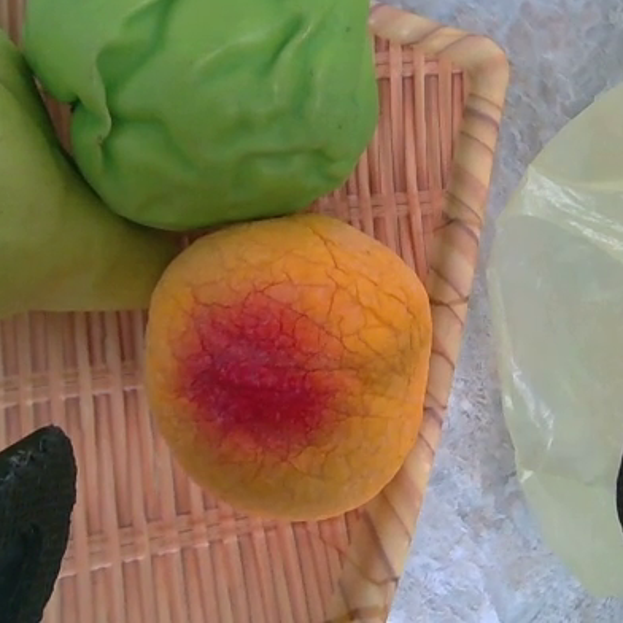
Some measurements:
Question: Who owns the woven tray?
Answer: I can't tell who owns it from the photo.

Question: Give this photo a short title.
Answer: Wrinkled Fake Produce on a Woven Tray

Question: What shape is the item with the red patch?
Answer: Roughly round

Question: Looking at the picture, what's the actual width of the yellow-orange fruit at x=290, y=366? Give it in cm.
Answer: about 5 cm

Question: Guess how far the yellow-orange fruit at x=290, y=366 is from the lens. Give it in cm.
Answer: about 11 cm

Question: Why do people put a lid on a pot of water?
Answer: A lid traps heat, so the water boils faster.

